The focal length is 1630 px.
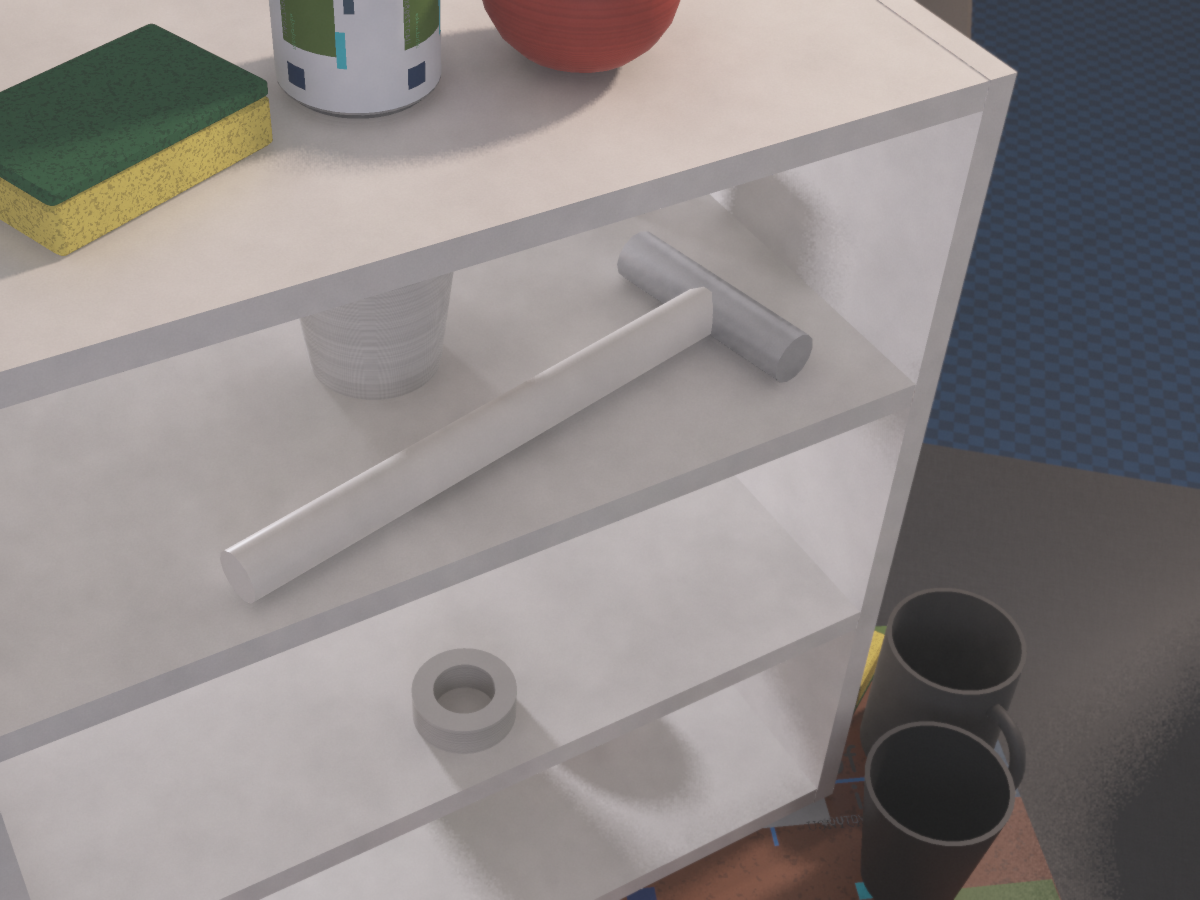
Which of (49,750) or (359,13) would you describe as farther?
(49,750)

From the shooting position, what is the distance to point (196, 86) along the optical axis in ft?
1.96

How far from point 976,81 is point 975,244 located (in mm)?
1922

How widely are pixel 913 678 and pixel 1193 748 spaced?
0.24 m

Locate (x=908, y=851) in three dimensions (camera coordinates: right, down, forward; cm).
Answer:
(17.5, 22.8, 92.6)

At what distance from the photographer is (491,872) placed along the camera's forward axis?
0.97m

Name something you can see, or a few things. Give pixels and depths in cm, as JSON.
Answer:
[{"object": "mug", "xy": [950, 657], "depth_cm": 108.1}, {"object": "hammer", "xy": [526, 412], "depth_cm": 73.7}]

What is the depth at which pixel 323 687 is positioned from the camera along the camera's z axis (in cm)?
85.7

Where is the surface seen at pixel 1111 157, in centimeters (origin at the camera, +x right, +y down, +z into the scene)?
(86.6, -49.5, 275.8)

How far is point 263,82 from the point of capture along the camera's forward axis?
0.60 metres

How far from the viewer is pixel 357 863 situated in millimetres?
974

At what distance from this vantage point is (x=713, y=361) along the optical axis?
0.81 m

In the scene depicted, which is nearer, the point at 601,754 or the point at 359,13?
the point at 359,13

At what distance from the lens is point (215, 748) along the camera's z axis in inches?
32.49

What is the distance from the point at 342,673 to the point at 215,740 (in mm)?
75

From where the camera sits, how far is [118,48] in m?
0.61

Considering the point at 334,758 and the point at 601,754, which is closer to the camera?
the point at 334,758

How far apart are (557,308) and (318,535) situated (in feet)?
0.69
